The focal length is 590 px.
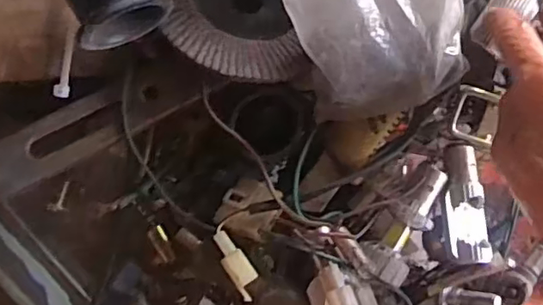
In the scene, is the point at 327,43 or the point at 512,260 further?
the point at 512,260

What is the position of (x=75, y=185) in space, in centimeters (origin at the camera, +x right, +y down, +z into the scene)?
(-10.7, 1.9, 35.2)

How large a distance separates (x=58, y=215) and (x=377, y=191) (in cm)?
18.0

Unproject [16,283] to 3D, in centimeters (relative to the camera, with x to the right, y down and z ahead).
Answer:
(-14.1, 7.4, 35.9)

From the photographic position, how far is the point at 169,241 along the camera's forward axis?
343mm

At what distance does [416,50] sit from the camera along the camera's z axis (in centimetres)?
28.5

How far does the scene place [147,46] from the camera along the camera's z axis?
1.074ft

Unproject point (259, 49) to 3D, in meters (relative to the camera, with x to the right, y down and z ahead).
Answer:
(-0.005, -0.052, 0.307)

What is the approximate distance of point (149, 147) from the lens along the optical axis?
355 millimetres

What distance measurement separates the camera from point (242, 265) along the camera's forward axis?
314mm

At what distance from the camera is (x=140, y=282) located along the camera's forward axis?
0.35 m

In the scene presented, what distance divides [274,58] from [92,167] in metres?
0.13

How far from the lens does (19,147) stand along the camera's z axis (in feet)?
1.08

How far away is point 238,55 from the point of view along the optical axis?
305mm

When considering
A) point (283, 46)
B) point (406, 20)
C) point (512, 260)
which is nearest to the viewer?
point (406, 20)

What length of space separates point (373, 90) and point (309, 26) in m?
0.05

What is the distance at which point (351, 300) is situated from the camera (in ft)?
0.99

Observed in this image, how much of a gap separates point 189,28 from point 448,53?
0.431 feet

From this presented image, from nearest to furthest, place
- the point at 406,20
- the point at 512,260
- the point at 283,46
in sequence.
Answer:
the point at 406,20
the point at 283,46
the point at 512,260

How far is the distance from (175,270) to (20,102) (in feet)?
0.44

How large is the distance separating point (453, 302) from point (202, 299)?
0.481 feet

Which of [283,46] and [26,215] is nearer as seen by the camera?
[283,46]
